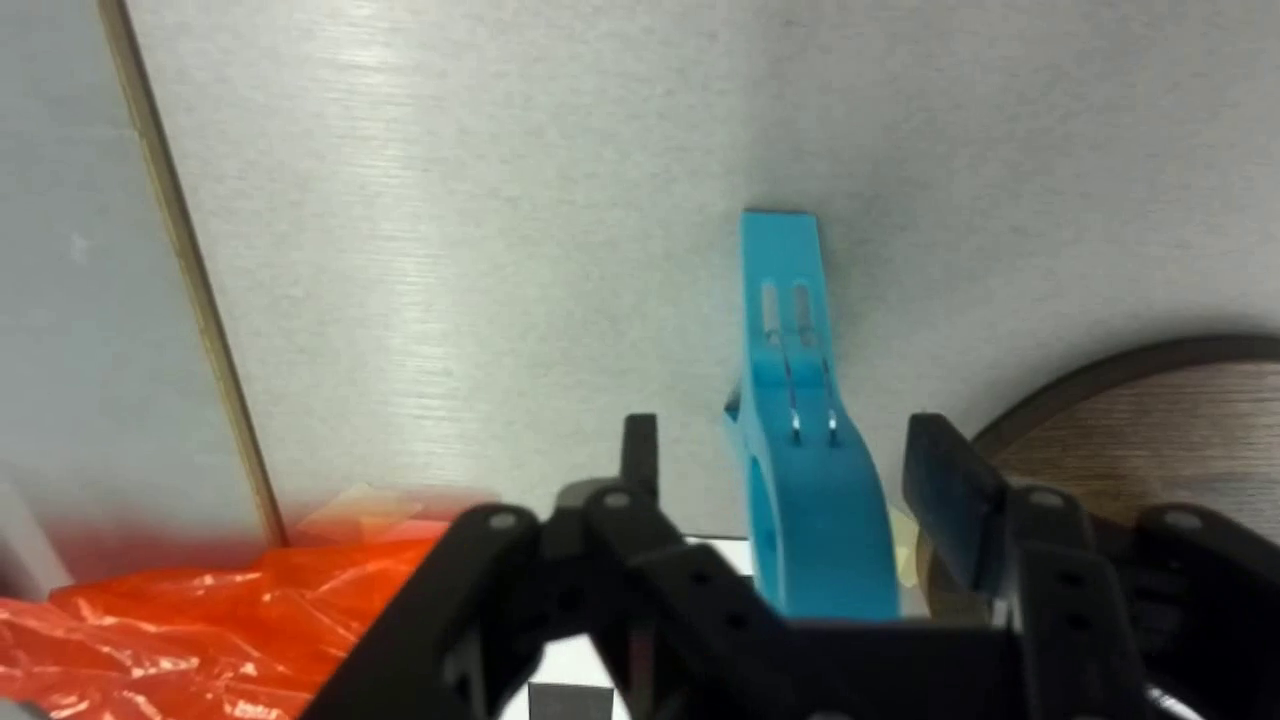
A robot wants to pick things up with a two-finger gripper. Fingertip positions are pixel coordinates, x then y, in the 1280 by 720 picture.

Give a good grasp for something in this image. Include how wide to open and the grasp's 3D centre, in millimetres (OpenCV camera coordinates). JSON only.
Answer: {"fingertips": [[708, 474], [937, 458]], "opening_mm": 49, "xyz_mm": [39, 23, 160]}

